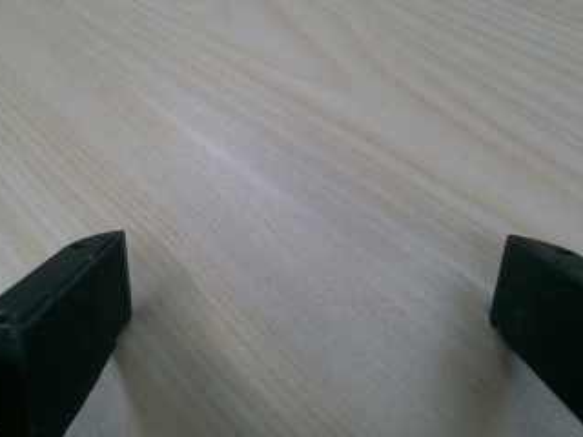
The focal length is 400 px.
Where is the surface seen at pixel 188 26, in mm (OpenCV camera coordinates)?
(-39, -73, 148)

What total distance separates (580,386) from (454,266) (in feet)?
0.143

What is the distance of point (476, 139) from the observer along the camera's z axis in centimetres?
12.8

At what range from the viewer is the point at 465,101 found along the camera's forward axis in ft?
0.444

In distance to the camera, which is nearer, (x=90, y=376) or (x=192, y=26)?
(x=90, y=376)

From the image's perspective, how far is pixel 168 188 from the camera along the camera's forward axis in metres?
0.115

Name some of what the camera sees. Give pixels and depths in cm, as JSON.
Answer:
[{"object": "bare wooden table", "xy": [277, 137], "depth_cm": 12.5}]

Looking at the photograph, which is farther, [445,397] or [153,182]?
[153,182]

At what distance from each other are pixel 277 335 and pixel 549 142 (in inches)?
4.11

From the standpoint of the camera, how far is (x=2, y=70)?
13.5 centimetres

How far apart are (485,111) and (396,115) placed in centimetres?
3.0

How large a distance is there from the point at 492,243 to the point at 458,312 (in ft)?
0.077

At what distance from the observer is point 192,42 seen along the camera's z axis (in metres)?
0.144

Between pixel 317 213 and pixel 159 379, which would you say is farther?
pixel 317 213

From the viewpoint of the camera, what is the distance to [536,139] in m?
0.129

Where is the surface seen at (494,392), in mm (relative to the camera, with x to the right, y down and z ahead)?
(47, 40, 94)

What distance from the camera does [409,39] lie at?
0.487 ft

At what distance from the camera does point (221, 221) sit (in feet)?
0.363
